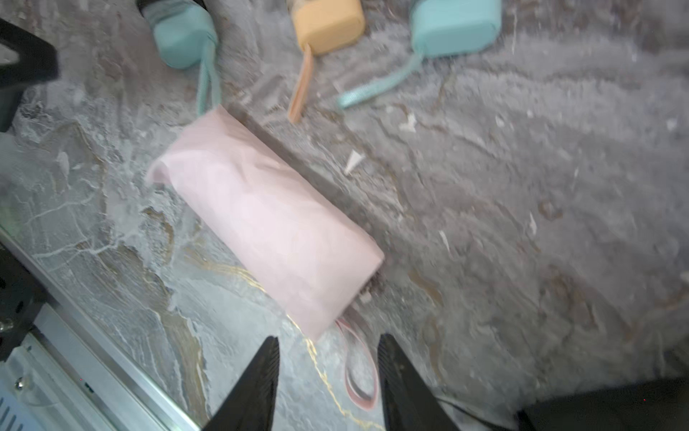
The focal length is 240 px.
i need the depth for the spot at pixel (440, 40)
about 16.8 cm
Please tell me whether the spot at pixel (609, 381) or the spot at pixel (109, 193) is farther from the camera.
the spot at pixel (109, 193)
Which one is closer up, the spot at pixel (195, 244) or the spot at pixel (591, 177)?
the spot at pixel (591, 177)
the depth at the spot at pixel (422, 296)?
about 16.6 cm
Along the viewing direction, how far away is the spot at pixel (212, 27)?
about 21.7 cm
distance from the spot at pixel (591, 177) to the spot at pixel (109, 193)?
about 39.0 cm
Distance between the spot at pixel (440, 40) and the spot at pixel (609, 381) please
about 22.3 cm
